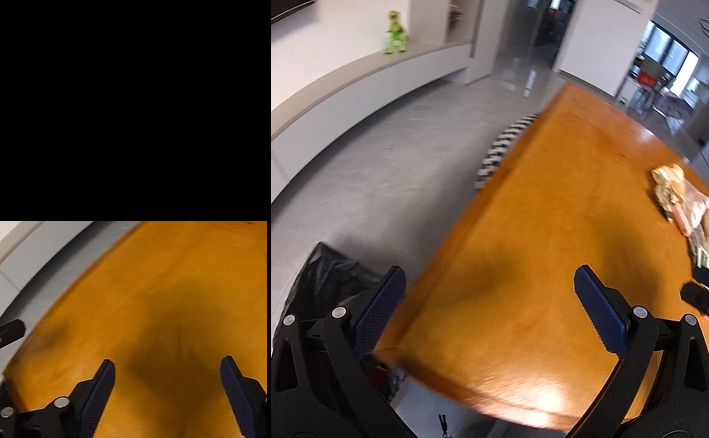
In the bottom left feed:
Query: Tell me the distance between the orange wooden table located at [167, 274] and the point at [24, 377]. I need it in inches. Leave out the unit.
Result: 9.6
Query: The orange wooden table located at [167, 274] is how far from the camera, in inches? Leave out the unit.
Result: 9.8
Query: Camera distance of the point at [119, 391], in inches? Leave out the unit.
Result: 7.8
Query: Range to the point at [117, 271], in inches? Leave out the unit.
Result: 11.1
